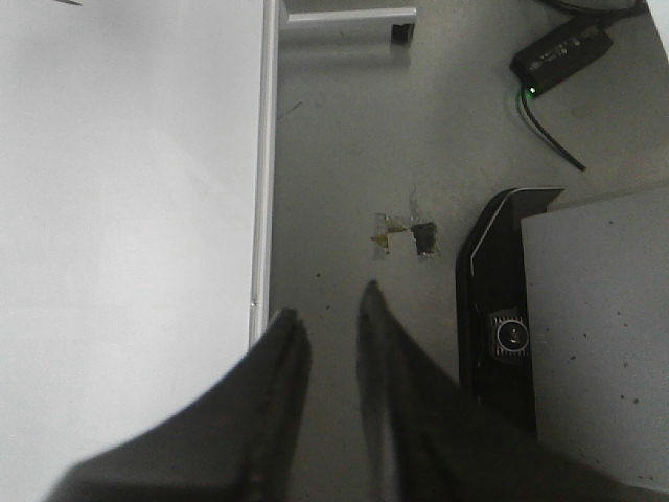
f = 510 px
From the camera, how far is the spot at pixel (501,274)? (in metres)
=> Depth: 0.899 m.
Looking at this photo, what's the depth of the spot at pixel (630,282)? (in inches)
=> Approximately 23.2 in.
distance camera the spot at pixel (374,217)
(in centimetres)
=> 107.0 cm.
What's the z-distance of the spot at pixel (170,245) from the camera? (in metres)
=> It's 0.339 m away.
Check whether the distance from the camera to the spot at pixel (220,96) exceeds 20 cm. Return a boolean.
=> True
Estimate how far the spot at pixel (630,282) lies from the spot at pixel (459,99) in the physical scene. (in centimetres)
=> My estimate is 62.6 cm.
